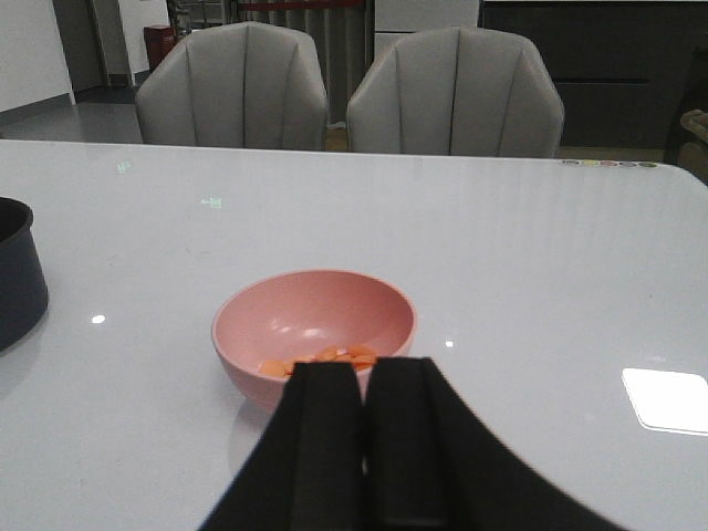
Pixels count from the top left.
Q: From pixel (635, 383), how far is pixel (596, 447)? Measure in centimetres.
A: 7.8
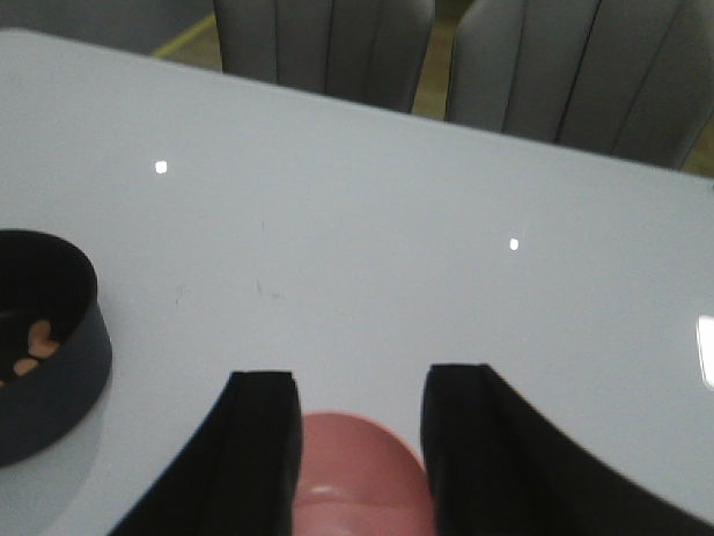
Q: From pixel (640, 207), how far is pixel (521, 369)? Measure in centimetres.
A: 32.8
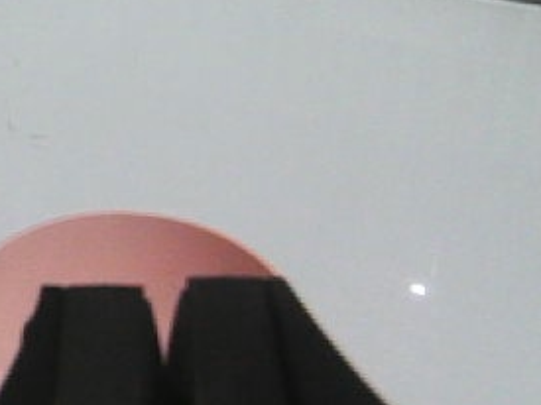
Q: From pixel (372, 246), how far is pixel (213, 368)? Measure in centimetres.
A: 43.6
